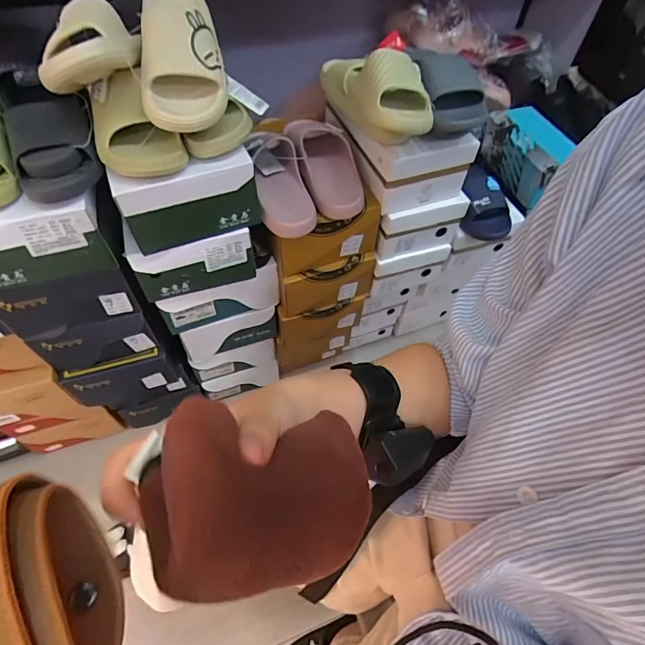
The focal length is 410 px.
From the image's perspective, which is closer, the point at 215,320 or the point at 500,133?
the point at 215,320

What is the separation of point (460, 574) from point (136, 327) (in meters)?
0.675

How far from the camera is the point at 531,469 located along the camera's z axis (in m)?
0.245

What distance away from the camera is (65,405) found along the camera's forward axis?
2.799 feet

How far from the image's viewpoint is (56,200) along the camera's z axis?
536 millimetres

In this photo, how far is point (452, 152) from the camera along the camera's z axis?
697 millimetres

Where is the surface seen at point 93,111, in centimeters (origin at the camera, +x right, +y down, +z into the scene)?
(-30.1, -27.8, 54.3)

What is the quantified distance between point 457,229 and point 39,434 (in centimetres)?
105.8

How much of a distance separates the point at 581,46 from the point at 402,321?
88.0 centimetres

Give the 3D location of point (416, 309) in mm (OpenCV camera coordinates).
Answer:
(273, -37, 1194)

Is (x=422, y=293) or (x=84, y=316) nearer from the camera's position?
(x=84, y=316)

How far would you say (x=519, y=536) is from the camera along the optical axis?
8.80 inches

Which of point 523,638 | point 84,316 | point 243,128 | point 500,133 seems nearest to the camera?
point 523,638

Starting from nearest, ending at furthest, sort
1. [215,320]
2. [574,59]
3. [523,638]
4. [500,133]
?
[523,638], [215,320], [500,133], [574,59]

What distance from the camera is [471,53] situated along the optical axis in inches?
41.92

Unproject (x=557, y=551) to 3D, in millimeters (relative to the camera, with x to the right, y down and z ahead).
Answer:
(117, 115, 207)

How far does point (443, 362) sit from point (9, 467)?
1.177 meters

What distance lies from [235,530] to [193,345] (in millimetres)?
776

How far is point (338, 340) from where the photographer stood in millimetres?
1071

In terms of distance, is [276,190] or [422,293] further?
[422,293]

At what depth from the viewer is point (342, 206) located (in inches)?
27.52

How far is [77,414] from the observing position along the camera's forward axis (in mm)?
945

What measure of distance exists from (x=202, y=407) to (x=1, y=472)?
120.0 cm
